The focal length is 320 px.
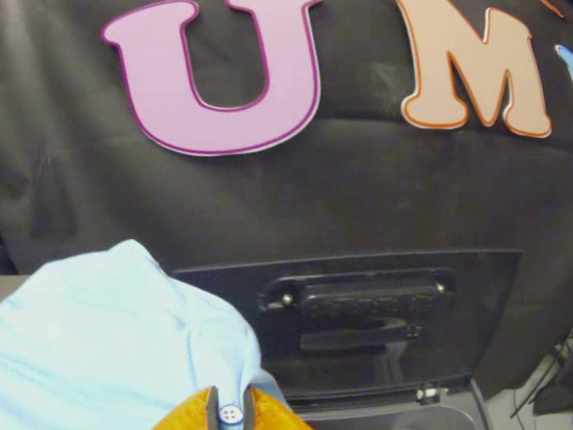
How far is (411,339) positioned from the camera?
30.2 centimetres

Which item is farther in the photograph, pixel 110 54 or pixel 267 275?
pixel 110 54

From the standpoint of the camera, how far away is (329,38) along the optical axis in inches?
14.15

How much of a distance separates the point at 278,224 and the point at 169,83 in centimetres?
28.7

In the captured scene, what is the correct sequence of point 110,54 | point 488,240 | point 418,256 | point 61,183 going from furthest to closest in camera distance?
point 488,240 → point 61,183 → point 110,54 → point 418,256

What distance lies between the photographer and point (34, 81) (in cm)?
33.7

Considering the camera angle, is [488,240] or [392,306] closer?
[392,306]

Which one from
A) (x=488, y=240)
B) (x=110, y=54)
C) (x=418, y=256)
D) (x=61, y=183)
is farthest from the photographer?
(x=488, y=240)

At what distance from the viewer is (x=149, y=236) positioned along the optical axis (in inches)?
18.87

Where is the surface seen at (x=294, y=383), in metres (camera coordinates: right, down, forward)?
(0.016, 0.229, 0.330)

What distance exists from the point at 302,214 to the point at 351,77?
9.48 inches

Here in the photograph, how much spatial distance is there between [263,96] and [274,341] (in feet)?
1.138

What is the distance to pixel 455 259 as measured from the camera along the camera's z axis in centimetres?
26.9

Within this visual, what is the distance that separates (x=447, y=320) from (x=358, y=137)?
288 millimetres

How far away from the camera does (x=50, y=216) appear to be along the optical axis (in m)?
0.411

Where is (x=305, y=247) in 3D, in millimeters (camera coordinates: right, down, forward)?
(31, 57, 492)

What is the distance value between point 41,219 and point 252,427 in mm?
505

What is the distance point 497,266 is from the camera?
0.272m

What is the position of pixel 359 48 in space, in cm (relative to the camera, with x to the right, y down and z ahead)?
(10.8, -26.3, 36.5)

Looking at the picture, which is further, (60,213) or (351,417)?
(60,213)

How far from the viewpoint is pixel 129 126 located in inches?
16.07

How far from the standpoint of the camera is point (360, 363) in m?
0.317

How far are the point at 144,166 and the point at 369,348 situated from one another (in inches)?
16.27
